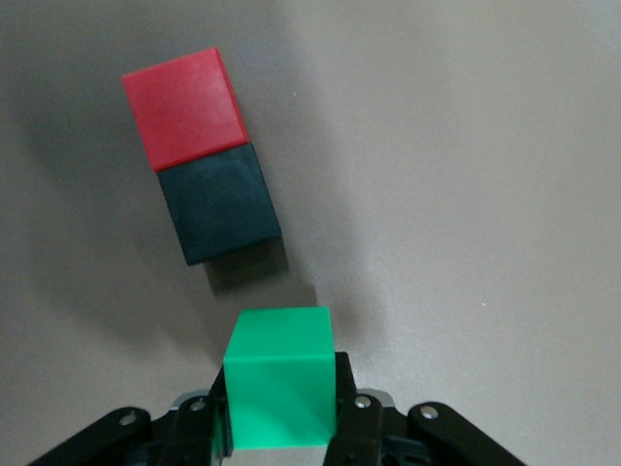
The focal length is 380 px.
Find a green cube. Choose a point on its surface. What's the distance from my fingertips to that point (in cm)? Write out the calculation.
Where the fingertips would meet: at (288, 371), depth ~ 16.4 cm
Green cube: at (278, 358), depth ~ 12.0 cm
Forward = object depth - fingertip depth = 12.0 - 16.4 = -4.4 cm
Right of the fingertips ~ 0.0 cm
Down from the fingertips ~ -2.0 cm
Total distance = sqrt(forward**2 + right**2 + down**2) = sqrt((-4.4)**2 + 0.0**2 + (-2.0)**2) = 4.8 cm
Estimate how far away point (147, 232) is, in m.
0.164
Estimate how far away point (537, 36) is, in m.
0.180
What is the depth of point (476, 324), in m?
0.177
